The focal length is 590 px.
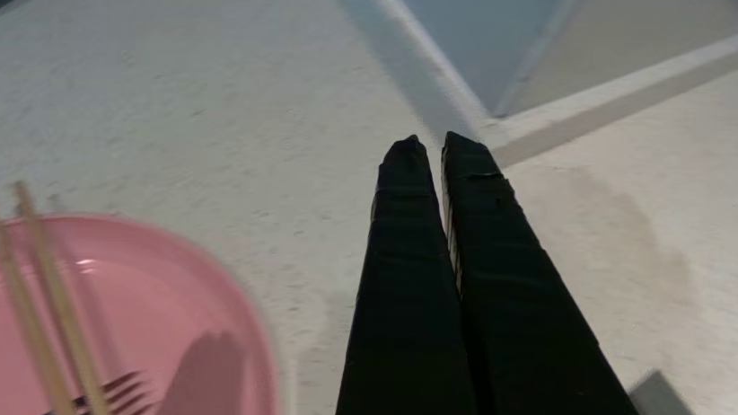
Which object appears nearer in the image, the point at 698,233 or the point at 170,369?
the point at 170,369

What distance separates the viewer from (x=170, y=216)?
0.347 meters

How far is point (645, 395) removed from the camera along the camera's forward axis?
1.210ft

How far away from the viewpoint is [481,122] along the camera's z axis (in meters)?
0.377

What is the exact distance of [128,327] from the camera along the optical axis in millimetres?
304

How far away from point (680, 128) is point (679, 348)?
0.210m

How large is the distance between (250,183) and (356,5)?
0.578 ft

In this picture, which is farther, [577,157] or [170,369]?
[577,157]

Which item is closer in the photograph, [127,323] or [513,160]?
[127,323]

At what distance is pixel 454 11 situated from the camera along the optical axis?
0.380 meters

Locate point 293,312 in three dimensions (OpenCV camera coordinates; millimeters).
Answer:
(-42, 58, 333)

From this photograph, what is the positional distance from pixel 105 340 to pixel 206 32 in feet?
0.782

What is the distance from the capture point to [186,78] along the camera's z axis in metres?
0.409

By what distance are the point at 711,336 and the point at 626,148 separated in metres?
0.158

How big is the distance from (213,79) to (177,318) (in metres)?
0.180

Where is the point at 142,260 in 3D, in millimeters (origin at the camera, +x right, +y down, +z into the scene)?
(-120, 28, 317)

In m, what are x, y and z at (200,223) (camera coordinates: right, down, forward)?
(-0.099, 0.009, 0.350)

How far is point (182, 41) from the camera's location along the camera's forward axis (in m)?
0.425

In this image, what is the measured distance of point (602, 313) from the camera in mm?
390

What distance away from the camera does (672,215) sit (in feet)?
1.508

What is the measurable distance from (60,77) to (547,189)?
1.129 ft
